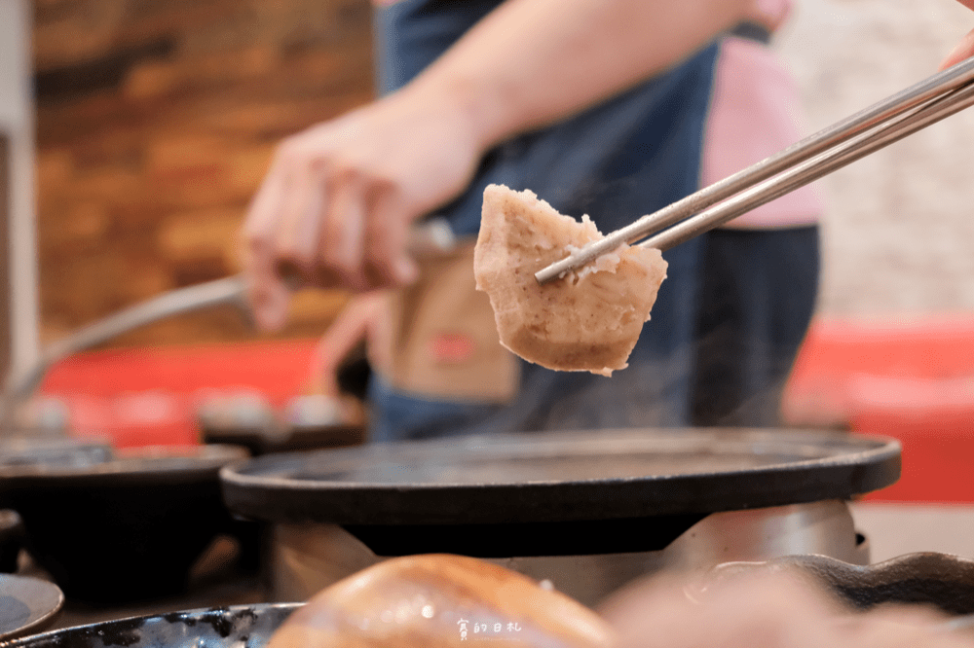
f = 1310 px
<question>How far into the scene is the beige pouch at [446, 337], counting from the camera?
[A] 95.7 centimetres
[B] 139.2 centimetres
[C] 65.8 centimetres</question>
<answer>A</answer>
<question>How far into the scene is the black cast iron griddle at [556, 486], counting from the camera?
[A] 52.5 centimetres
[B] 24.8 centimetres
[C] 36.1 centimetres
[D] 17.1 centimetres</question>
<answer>A</answer>
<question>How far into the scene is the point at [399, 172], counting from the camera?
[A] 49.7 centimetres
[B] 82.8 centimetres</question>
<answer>B</answer>
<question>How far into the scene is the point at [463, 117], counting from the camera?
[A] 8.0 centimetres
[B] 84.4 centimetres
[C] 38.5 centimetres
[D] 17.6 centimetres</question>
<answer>B</answer>
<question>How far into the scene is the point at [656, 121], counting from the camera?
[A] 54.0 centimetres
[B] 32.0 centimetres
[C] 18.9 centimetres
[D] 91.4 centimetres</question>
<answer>D</answer>
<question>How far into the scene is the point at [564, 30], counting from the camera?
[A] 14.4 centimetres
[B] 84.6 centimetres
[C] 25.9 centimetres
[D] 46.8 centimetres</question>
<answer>B</answer>
